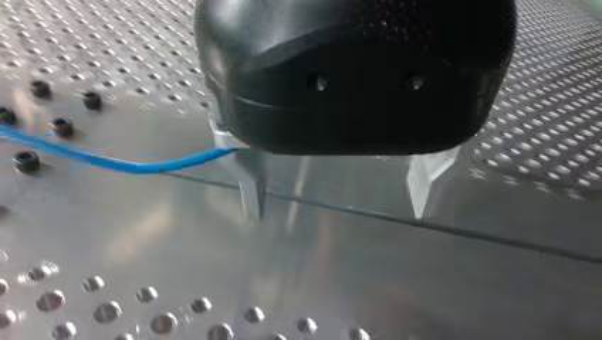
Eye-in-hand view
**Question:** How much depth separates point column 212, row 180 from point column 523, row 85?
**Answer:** 0.168m

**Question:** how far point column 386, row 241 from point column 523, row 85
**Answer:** 0.258m

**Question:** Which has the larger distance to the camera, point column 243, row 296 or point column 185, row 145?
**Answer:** point column 185, row 145

